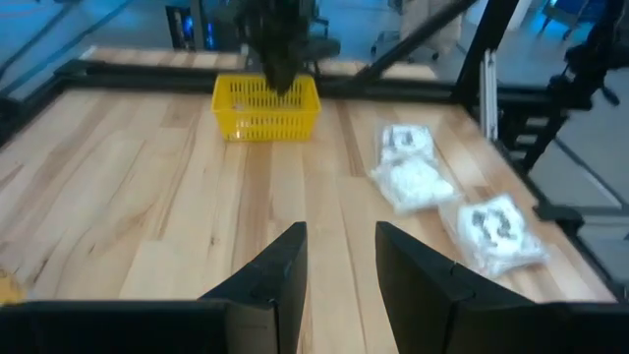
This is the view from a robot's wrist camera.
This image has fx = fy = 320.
Operator: Depth to the spot at pixel x=528, y=203, please. (in millimeters)
Robot: 429
Operator: Depth to the spot at pixel x=460, y=151, please. (in millimeters)
Robot: 506
Operator: Depth to the spot at pixel x=544, y=56, please. (in millimeters)
Robot: 3225
Operator: Depth to the spot at pixel x=393, y=112, please. (in millimeters)
Robot: 580
